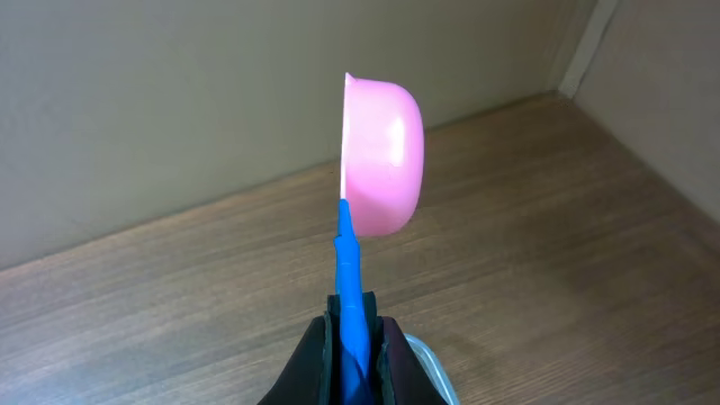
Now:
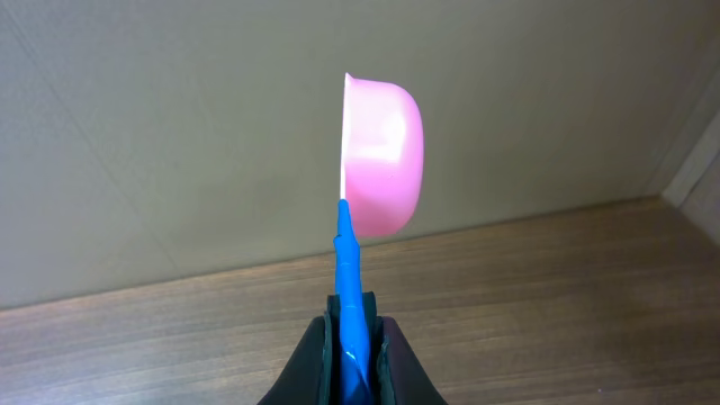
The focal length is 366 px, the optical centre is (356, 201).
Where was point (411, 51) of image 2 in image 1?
out of view
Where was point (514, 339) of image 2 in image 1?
[437, 238]
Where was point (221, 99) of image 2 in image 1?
[79, 22]
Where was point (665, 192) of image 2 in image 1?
[560, 87]
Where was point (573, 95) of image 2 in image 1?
out of view
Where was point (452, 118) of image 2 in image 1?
[352, 26]
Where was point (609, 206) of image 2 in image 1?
[514, 106]
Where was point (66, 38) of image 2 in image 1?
out of view
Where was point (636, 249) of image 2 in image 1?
[538, 141]
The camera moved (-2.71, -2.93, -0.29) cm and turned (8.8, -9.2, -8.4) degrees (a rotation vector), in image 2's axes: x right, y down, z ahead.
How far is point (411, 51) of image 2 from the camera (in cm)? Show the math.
In image 1: out of view, so can't triangulate
Depth ≈ 37.7 cm
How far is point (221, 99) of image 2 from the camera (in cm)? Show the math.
In image 1: (79, 22)
Lens distortion: small
Corrected for the turn = (79, 22) rotated by (-8.8, 9.2, 8.4) degrees = (195, 71)
Shift in y = 71 − 99 = -28 px
Pixels from centre = 71 − 201 = -130 px
Depth = (focal length × move down − pixels from centre × move ahead) ÷ shift = (366 × (-2.93) − (-130) × (-0.29)) ÷ (-28) = (-1072.38 − 37.7) ÷ (-28) = -1110.08 ÷ (-28) = 39.6 cm
